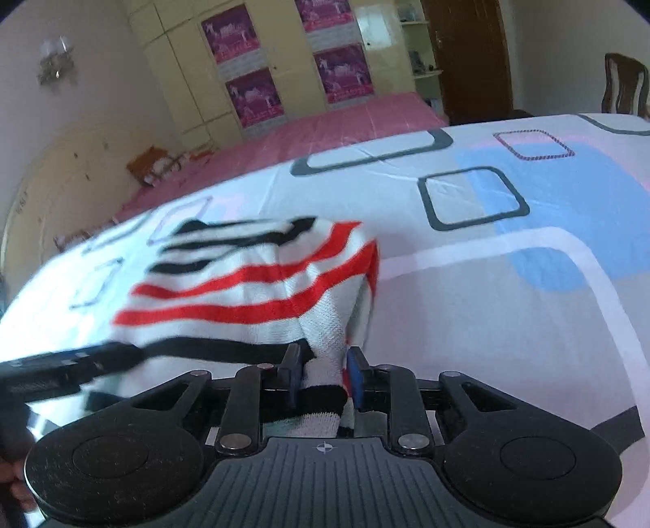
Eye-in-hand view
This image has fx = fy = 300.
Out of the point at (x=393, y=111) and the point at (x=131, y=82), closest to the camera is the point at (x=393, y=111).
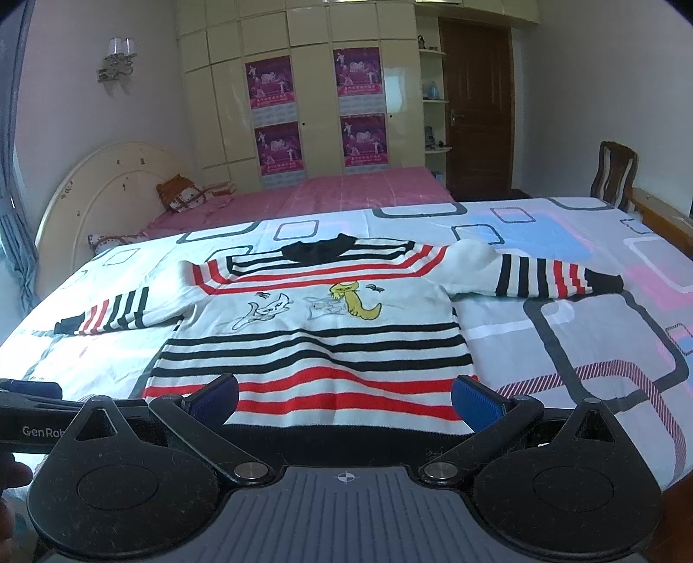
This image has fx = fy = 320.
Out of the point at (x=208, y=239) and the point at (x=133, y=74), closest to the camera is the point at (x=208, y=239).
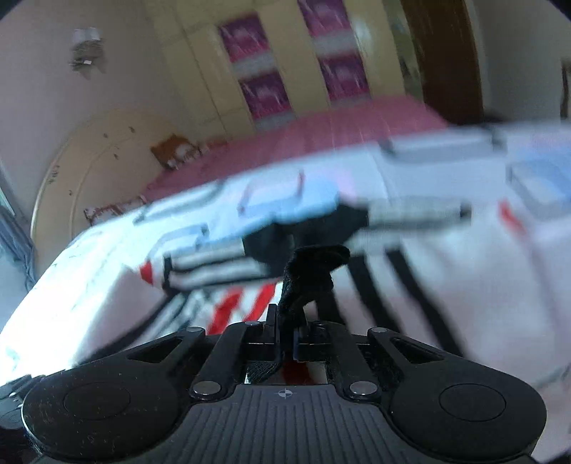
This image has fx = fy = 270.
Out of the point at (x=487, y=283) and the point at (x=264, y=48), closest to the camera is the point at (x=487, y=283).
